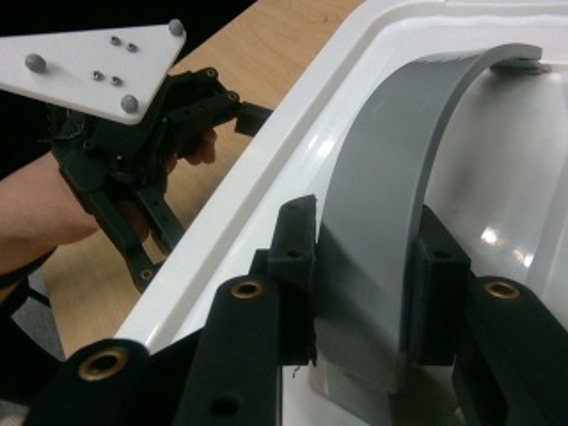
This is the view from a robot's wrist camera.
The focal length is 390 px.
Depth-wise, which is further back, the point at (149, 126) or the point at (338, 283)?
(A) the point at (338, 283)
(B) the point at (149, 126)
(B)
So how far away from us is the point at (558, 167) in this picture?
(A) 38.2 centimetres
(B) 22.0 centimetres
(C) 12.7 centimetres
(C)
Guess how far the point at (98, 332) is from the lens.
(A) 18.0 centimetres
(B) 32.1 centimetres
(B)
